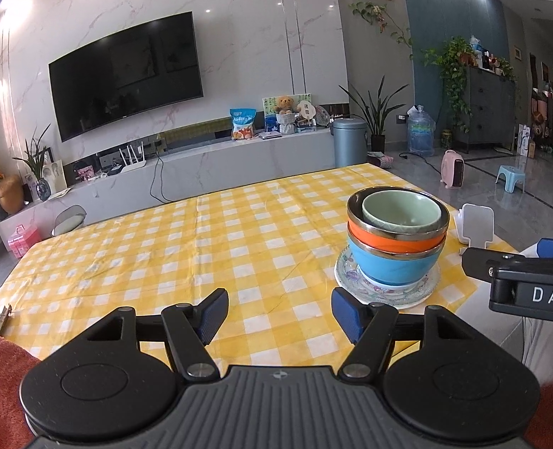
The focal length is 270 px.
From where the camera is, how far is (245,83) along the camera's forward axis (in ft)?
5.627

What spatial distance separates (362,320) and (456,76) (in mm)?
2738

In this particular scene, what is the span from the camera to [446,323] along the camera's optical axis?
7.7 cm

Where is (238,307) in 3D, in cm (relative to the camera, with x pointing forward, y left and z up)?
(31.8, 4.7, -10.3)

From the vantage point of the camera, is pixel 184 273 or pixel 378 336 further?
pixel 184 273

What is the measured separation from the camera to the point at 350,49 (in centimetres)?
174.6

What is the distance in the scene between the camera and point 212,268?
396 millimetres

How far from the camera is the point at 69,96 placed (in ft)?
4.312

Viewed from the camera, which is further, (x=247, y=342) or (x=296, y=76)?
(x=296, y=76)

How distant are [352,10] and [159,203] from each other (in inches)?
85.14

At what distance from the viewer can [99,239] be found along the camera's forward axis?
53.5cm

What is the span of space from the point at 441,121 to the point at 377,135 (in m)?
0.977

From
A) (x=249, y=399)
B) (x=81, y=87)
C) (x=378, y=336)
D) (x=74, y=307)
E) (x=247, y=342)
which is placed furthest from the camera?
(x=81, y=87)

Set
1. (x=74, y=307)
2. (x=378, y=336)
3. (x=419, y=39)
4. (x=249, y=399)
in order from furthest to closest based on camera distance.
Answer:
(x=419, y=39) > (x=74, y=307) > (x=378, y=336) > (x=249, y=399)

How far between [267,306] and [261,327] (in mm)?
34

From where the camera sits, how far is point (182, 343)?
0.233ft

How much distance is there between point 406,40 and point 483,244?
2395mm

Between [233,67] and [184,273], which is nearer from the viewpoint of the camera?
[184,273]

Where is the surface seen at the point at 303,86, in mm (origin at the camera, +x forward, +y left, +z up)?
(1817, -203, 1047)

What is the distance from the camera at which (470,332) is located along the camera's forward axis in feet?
0.219

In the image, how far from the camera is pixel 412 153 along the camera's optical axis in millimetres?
2107

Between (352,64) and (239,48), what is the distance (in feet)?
2.966

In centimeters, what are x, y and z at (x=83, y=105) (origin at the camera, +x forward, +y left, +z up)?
(138.8, 138.6, 86.4)
